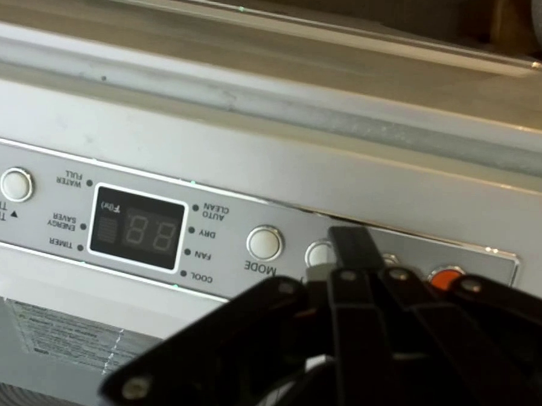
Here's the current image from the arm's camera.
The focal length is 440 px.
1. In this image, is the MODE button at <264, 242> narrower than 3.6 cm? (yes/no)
yes
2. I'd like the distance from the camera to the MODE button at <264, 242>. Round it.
Along the camera's viewing axis, the MODE button at <264, 242> is 19 cm out.
